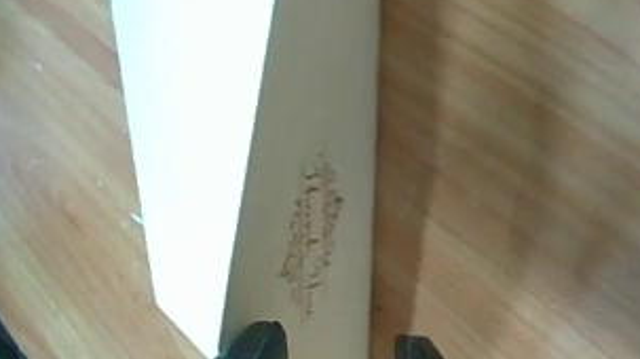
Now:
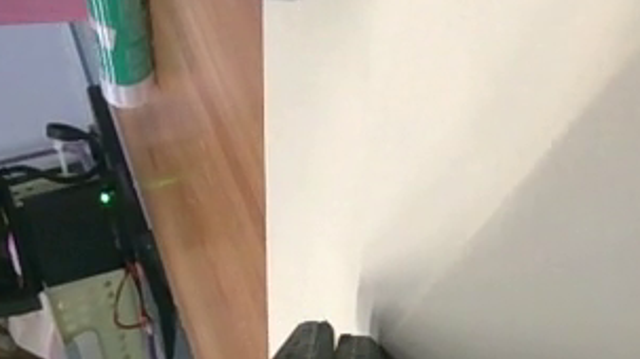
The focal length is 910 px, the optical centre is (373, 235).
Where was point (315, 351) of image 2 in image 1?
on the gripper
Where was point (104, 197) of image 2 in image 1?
out of view
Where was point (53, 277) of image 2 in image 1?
out of view
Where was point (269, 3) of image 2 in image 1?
out of view
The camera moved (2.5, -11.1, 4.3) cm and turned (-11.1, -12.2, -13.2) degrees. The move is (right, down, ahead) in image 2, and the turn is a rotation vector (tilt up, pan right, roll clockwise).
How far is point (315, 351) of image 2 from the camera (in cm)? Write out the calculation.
Same point in image 1: it moves with the camera, so can't triangulate
Estimated depth ≈ 13.2 cm
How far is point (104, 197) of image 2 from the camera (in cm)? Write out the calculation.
Same point in image 1: out of view, so can't triangulate
Estimated depth ≈ 58.8 cm
